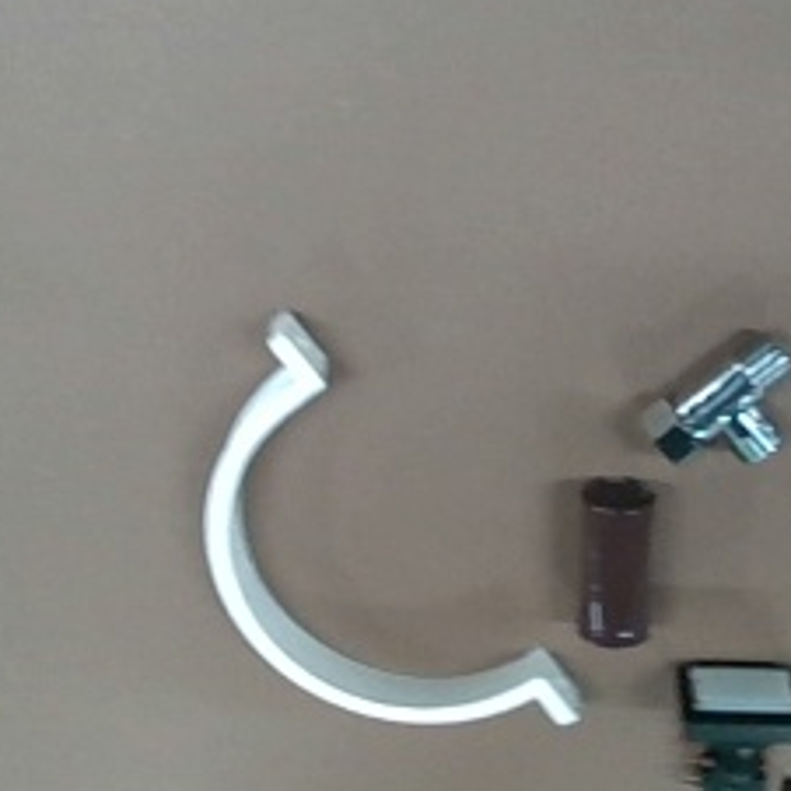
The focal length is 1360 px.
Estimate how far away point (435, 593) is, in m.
0.555
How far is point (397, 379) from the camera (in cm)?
52.6
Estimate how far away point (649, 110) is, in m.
0.488
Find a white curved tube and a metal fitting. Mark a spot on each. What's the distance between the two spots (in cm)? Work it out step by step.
White curved tube: at (386, 694), depth: about 55.6 cm
Metal fitting: at (719, 411), depth: about 50.5 cm
Difference in the image plane: about 17.3 cm
Depth difference = 55.6 - 50.5 = 5.1 cm
Distance = sqrt(difference in the image plane^2 + depth difference^2) = sqrt(17.3^2 + 5.1^2) = 18.0 cm
